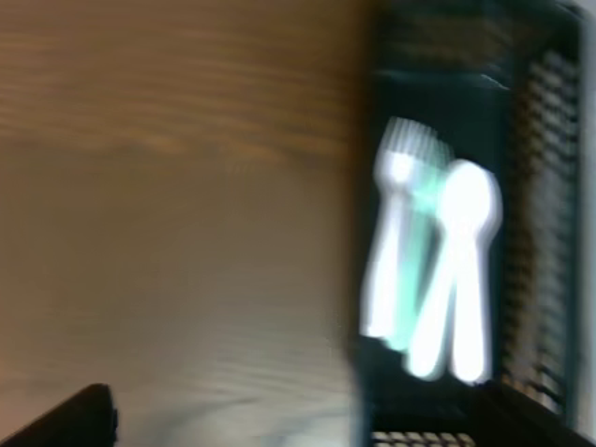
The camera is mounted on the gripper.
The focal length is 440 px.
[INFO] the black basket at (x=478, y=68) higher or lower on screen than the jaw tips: Higher
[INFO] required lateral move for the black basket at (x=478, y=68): Right
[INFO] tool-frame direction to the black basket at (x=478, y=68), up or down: Up
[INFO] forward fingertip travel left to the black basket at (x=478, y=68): 28 cm
